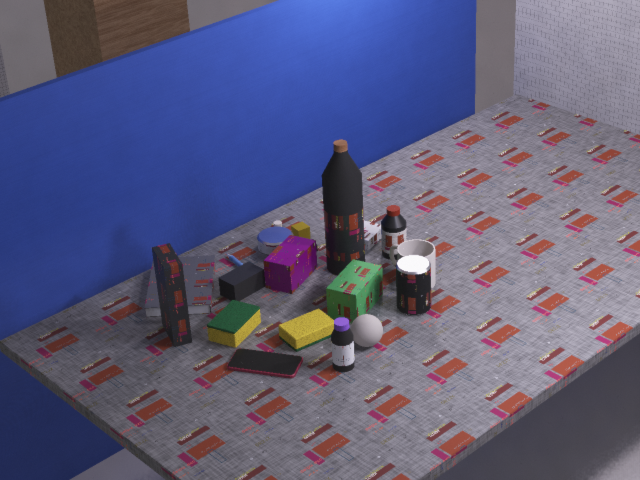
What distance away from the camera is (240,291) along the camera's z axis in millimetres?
2682

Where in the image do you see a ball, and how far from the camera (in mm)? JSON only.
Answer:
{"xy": [366, 330], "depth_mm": 2474}

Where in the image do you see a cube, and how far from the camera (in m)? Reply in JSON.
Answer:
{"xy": [301, 230], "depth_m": 2.884}

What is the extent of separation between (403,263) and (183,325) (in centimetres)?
47.6

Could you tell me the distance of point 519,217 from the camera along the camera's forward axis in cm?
294.6

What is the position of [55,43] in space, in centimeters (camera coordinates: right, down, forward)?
(-91.9, -68.2, 426.7)

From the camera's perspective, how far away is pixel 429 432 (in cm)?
226.8

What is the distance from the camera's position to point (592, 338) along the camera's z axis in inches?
98.40

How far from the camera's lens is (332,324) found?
8.325ft

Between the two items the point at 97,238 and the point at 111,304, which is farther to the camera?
the point at 97,238

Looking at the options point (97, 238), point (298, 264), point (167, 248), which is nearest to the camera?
point (167, 248)

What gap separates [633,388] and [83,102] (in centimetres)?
165.2

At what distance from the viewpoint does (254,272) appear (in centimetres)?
270.4

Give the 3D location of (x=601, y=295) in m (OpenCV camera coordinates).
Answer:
(0.604, 0.119, 2.635)

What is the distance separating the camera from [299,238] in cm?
276.9

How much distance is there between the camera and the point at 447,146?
330.1 cm

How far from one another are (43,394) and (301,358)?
80.9 cm

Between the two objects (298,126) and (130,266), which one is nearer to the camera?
(130,266)

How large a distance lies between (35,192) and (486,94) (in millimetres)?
2719
